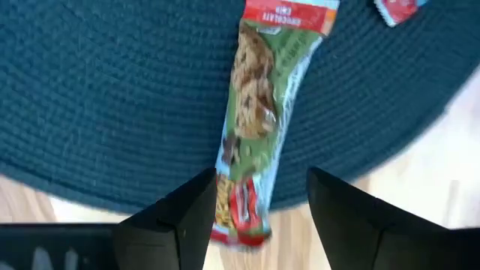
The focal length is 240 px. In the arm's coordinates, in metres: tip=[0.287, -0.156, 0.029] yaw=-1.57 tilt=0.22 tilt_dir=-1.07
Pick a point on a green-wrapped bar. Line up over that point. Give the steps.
Green-wrapped bar: at (255, 112)
Spot straight below the gripper: (258, 171)
Error right in the image ≈ -0.002 m
Error up in the image ≈ 0.028 m
Image right, in the arm's axes = (cos(yaw), sin(yaw)) = (cos(-1.57), sin(-1.57)) = (0.001, -1.000)
Image up, in the arm's axes = (-sin(yaw), cos(yaw)) = (1.000, 0.001)
Move = error right · image right + error up · image up = -0.002 · (0.001, -1.000) + 0.028 · (1.000, 0.001) = (0.028, 0.002) m
New position = tip + move = (0.287, -0.156) + (0.028, 0.002) = (0.315, -0.154) m
Distance to move = √(0.028² + 0.002²) = 0.028 m
Already lined up (within 0.02 m)? 0.028 ≥ 0.02, so no
